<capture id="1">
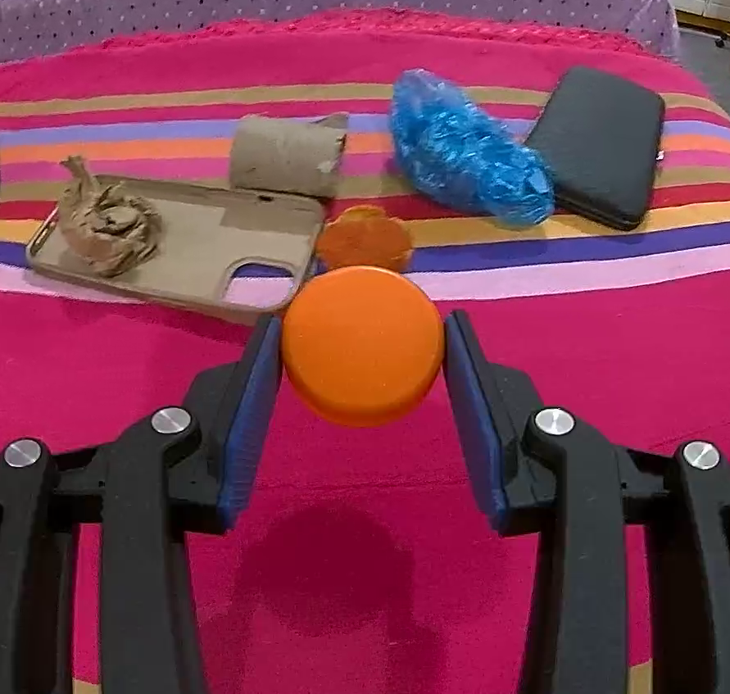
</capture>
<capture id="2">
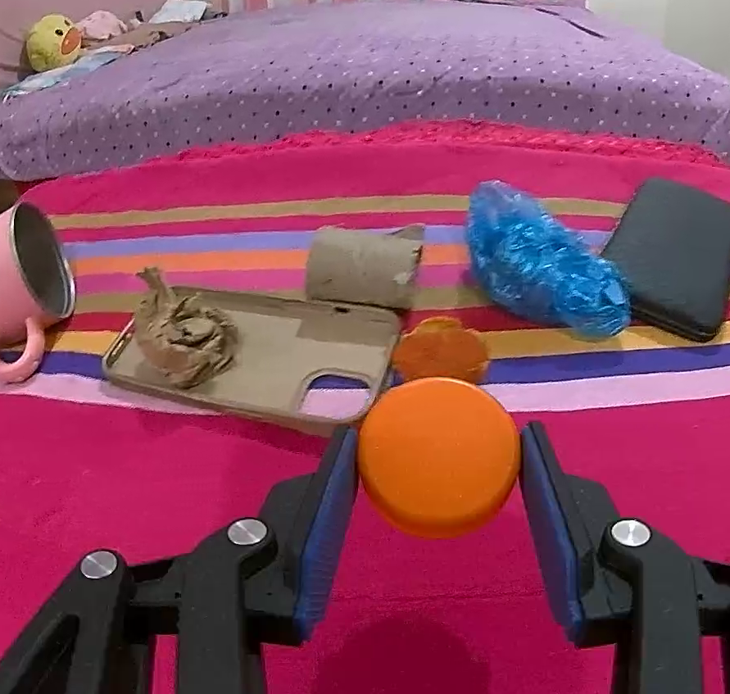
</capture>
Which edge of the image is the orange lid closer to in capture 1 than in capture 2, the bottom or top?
top
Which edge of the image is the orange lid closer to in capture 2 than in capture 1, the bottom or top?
bottom
